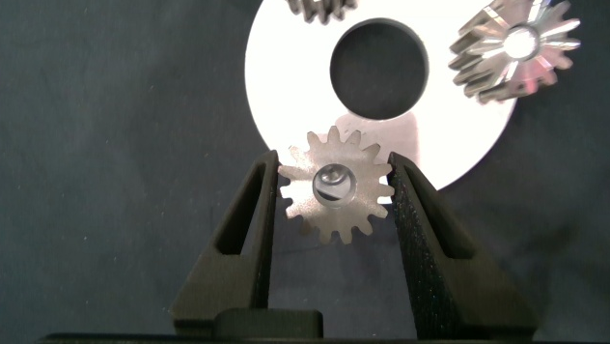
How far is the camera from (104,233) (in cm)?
18.9

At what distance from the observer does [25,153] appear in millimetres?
188

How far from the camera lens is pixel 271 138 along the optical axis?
17.0 centimetres

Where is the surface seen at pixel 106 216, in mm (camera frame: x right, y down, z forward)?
(-120, 27, 188)

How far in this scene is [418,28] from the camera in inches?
6.26

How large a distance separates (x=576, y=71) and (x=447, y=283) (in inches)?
6.36

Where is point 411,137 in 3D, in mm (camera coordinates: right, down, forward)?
(57, -18, 166)

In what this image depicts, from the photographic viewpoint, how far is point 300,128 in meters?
0.168

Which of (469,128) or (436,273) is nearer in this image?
(436,273)

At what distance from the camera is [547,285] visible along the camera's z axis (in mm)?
175

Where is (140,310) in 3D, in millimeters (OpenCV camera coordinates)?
(-102, 86, 193)

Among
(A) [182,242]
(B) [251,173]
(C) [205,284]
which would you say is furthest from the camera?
(A) [182,242]

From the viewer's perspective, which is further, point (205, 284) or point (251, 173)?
point (251, 173)

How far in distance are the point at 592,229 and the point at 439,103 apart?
0.110 meters

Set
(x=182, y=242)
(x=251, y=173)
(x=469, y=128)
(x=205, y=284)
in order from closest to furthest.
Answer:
(x=205, y=284)
(x=251, y=173)
(x=469, y=128)
(x=182, y=242)

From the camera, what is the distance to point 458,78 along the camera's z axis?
0.154 m

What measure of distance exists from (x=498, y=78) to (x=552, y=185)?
0.270 feet

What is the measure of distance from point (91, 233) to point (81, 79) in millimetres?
92

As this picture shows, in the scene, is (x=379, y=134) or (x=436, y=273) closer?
(x=436, y=273)

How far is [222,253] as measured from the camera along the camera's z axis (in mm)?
79

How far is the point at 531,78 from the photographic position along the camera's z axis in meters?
0.124

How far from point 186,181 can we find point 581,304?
23.5cm

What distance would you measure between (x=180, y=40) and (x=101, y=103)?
60 millimetres
